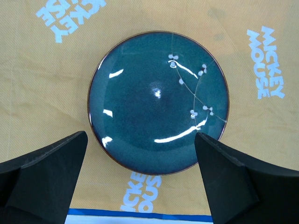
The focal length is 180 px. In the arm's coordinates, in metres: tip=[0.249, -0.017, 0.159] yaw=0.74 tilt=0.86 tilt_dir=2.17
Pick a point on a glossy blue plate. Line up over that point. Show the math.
Glossy blue plate: pixel (157, 101)
Spot straight below the gripper: (130, 122)
Gap right in the image ~ 0.042 m
Gap up in the image ~ 0.033 m
Image right, in the arm's axes = (cos(yaw), sin(yaw)) = (cos(0.74), sin(0.74)) = (0.738, 0.674)
Image up, in the arm's axes = (-sin(yaw), cos(yaw)) = (-0.674, 0.738)
Move = gap right * image right + gap up * image up = 0.042 * (0.738, 0.674) + 0.033 * (-0.674, 0.738) = (0.009, 0.053) m
Goal = tip + move = (0.249, -0.017) + (0.009, 0.053) = (0.258, 0.036) m
Length of the move = sqrt(0.009**2 + 0.053**2) = 0.054 m
Lined up before moving (within 0.02 m)? 0.054 >= 0.02, so no
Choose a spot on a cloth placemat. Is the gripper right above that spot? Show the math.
Cloth placemat: pixel (42, 84)
Spot straight below the gripper: (130, 122)
Gap right in the image ~ -0.129 m
Gap up in the image ~ 0.057 m
Image right, in the arm's axes = (cos(yaw), sin(yaw)) = (cos(0.74), sin(0.74)) = (0.738, 0.674)
Image up, in the arm's axes = (-sin(yaw), cos(yaw)) = (-0.674, 0.738)
Move = gap right * image right + gap up * image up = -0.129 * (0.738, 0.674) + 0.057 * (-0.674, 0.738) = (-0.134, -0.045) m
Goal = tip + move = (0.249, -0.017) + (-0.134, -0.045) = (0.115, -0.062) m
Length of the move = sqrt((-0.134)**2 + (-0.045)**2) = 0.141 m
Lined up (within 0.02 m)? 0.141 >= 0.02, so no
